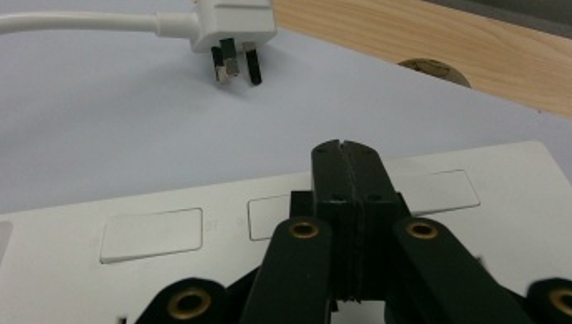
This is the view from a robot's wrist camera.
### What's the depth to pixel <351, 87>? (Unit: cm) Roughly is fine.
about 18 centimeters

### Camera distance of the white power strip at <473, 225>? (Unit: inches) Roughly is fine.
about 4 inches

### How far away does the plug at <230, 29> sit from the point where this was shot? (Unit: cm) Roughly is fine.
about 16 centimeters

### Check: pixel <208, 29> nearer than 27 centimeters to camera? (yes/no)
yes

